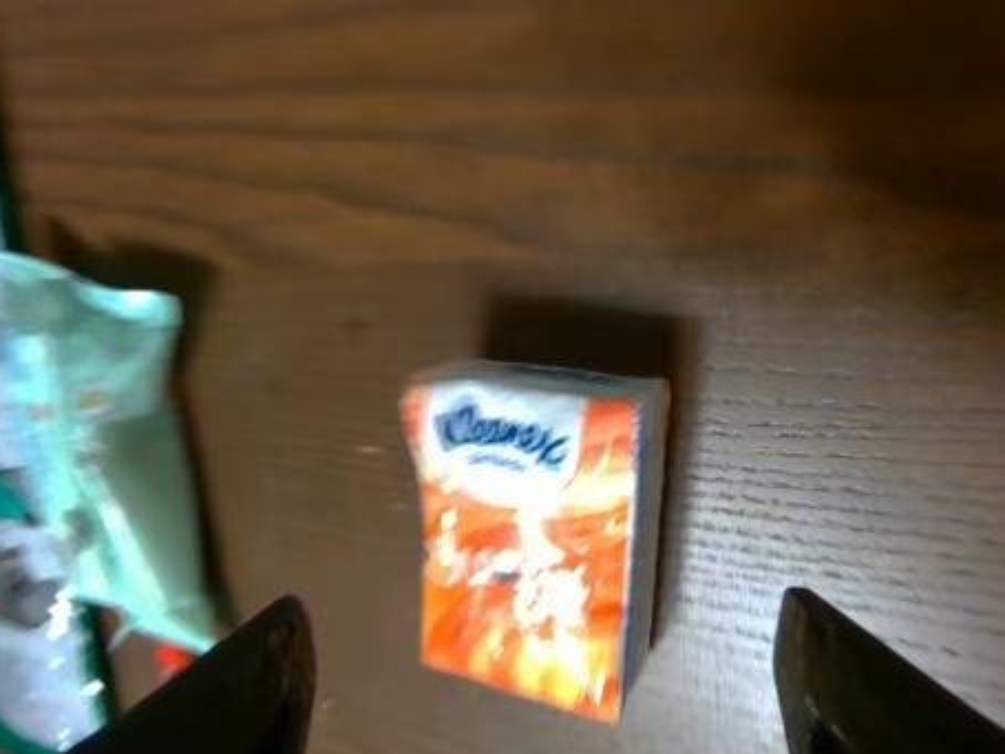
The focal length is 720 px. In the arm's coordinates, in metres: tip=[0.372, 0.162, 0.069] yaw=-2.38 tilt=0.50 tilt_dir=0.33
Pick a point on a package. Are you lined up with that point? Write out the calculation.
Package: at (535, 441)
Going straight down, the gripper lands at: (654, 517)
Gap right in the picture ≈ -0.022 m
Gap up in the picture ≈ 0.014 m
Picture right, in the arm's axes = (cos(yaw), sin(yaw)) = (cos(-2.38), sin(-2.38)) = (-0.724, -0.690)
Picture up, in the arm's axes = (-sin(yaw), cos(yaw)) = (0.690, -0.724)
Move = gap right × picture right + gap up × picture up = -0.022 × (-0.724, -0.690) + 0.014 × (0.690, -0.724) = (0.026, 0.005) m
Target = tip + move = (0.372, 0.162) + (0.026, 0.005) = (0.398, 0.167) m
Length of the move = √(0.026² + 0.005²) = 0.026 m
Lined up (within 0.02 m)? 0.026 ≥ 0.02, so no
